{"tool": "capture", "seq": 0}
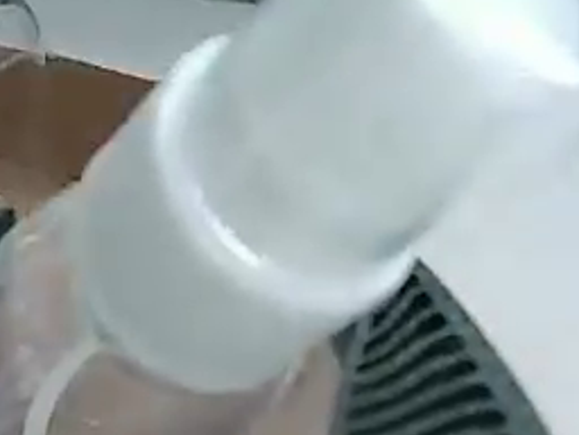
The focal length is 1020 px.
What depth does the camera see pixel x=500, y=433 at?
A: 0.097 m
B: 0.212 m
A: 0.097 m
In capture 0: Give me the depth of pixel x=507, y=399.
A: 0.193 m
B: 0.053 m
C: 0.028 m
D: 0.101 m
D: 0.101 m
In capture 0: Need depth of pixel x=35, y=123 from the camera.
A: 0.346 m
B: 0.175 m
A: 0.346 m
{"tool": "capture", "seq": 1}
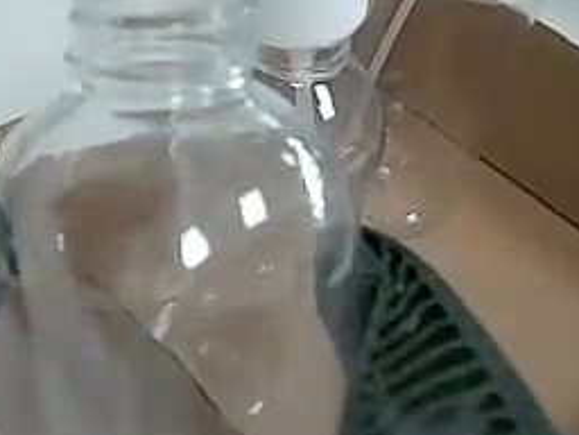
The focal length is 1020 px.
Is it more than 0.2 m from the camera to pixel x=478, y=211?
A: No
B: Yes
B: Yes
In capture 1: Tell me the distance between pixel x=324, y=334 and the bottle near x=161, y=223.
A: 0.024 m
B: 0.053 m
A: 0.024 m
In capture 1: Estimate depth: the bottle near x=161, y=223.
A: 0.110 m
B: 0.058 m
A: 0.110 m
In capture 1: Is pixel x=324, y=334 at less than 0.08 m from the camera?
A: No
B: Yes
A: No
